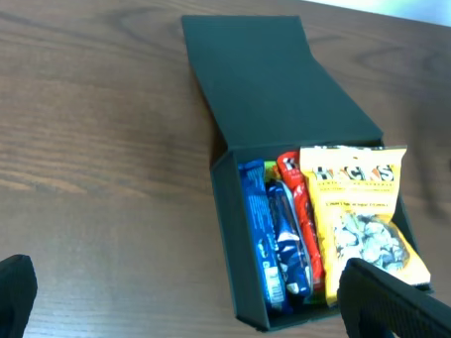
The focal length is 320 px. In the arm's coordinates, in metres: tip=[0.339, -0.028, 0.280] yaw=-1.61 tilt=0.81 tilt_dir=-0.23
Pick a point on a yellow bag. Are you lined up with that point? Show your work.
Yellow bag: pixel (353, 173)
Going straight down, the gripper lands at: (132, 271)
Offset right in the image ≈ 0.236 m
Offset up in the image ≈ 0.107 m
Image right, in the arm's axes = (cos(yaw), sin(yaw)) = (cos(-1.61), sin(-1.61)) = (-0.039, -0.999)
Image up, in the arm's axes = (-sin(yaw), cos(yaw)) = (0.999, -0.039)
Move = offset right × image right + offset up × image up = 0.236 × (-0.039, -0.999) + 0.107 × (0.999, -0.039) = (0.098, -0.240) m
Goal = tip + move = (0.339, -0.028) + (0.098, -0.240) = (0.437, -0.268) m
Length of the move = √(0.098² + (-0.240)²) = 0.259 m
Lined up (within 0.02 m)? 0.259 ≥ 0.02, so no
